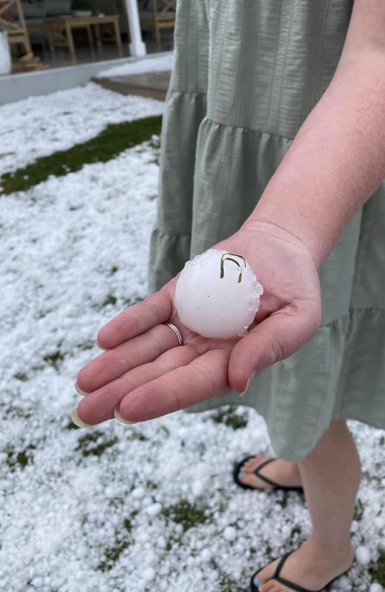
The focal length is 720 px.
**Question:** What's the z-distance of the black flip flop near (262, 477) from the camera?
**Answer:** 1.261 m

